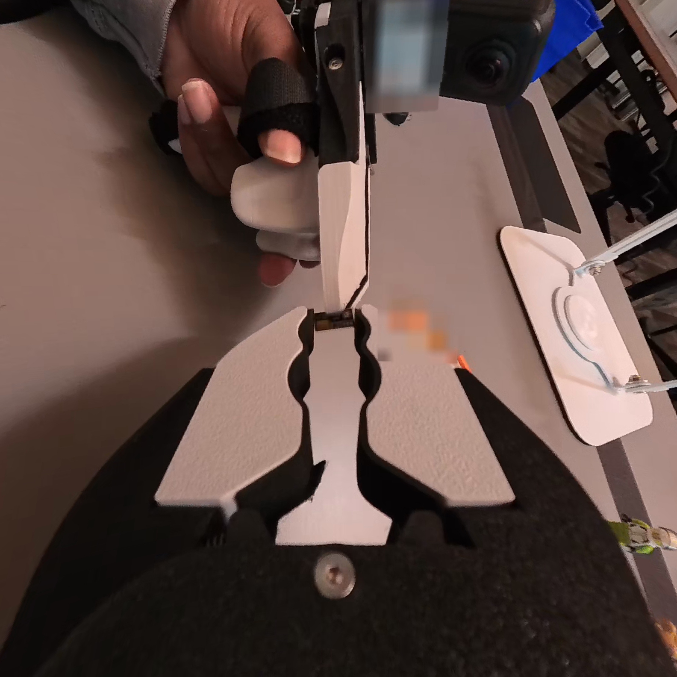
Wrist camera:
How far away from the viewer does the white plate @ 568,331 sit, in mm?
342
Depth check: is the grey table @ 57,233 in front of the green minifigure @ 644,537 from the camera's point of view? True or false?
true
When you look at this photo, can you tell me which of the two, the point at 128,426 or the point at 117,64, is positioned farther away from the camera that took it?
point at 117,64
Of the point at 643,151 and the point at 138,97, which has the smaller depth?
point at 138,97
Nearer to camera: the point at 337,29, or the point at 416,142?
point at 337,29
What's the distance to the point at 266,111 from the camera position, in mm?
129
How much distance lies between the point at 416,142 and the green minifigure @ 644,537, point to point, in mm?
381
